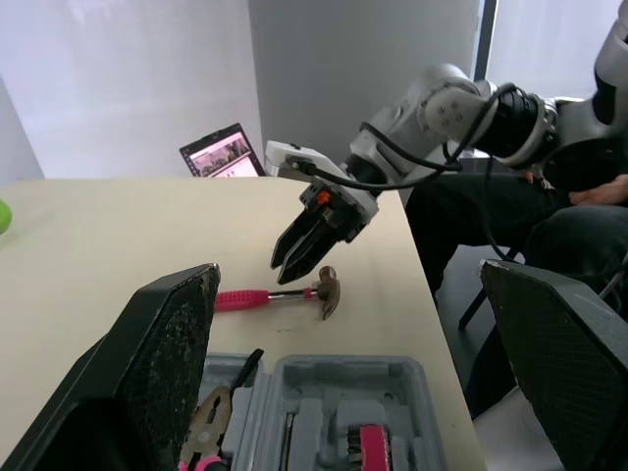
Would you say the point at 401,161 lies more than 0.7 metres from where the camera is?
No

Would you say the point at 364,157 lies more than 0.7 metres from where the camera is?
No

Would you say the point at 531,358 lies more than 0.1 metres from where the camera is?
No

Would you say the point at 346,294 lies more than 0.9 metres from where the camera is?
No

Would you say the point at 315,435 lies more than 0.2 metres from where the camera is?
Yes

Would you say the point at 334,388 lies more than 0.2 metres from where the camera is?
Yes

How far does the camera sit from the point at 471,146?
Around 0.341 metres.

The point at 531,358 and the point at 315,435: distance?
0.213 metres or so.

